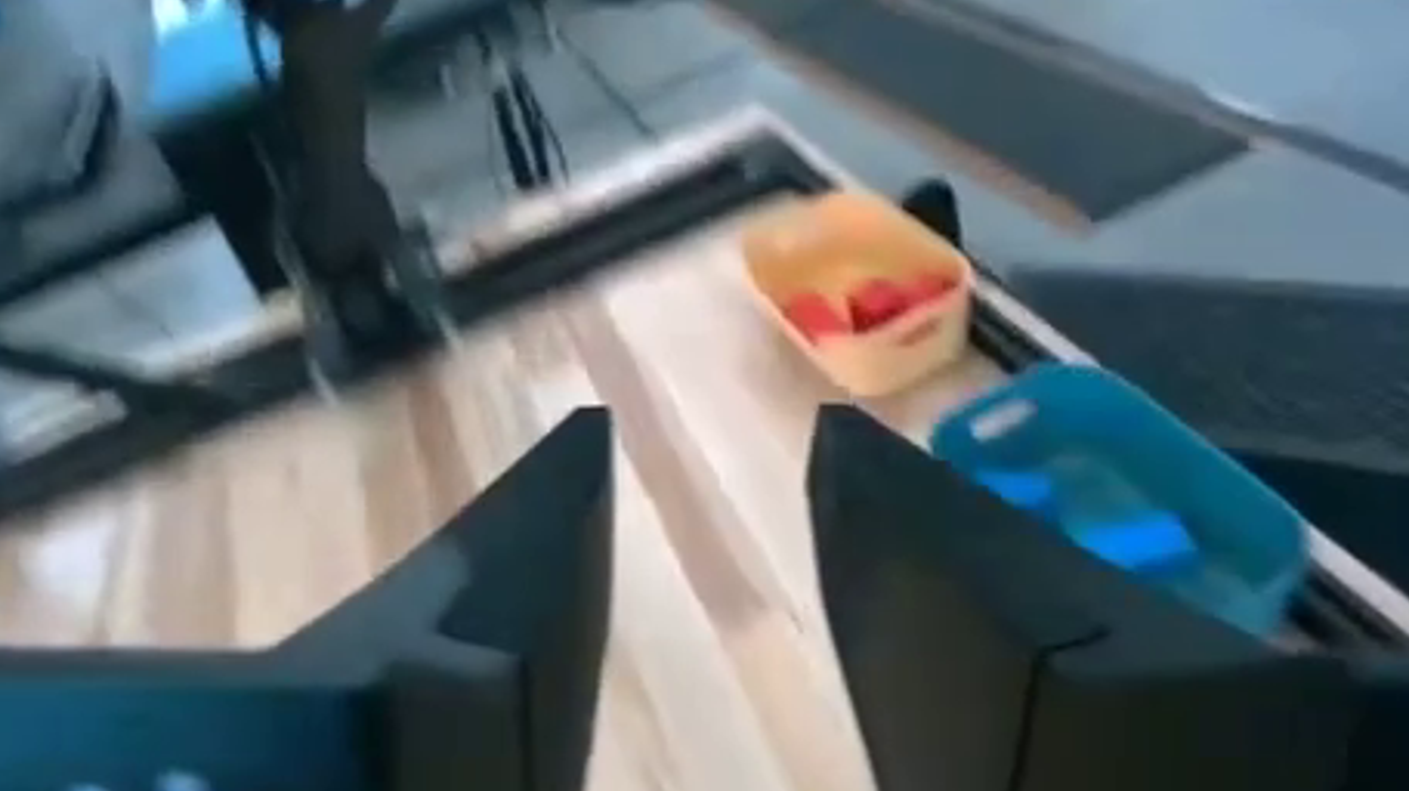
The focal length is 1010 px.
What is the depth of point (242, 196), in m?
1.113
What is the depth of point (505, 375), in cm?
75.3
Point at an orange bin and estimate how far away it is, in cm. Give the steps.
Pixel: (835, 245)
Opposite edges: (797, 346), (920, 224)
Span in pixels = sqrt((920 - 797)^2 + (346 - 224)^2) = 173 px
Real span: about 11.6 cm
Depth = focal length * real span / span in pixels = 1010 * 11.6 / 173 = 67.7 cm
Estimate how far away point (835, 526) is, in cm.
9.4
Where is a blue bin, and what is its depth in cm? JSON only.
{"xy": [1070, 427], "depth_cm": 52.4}
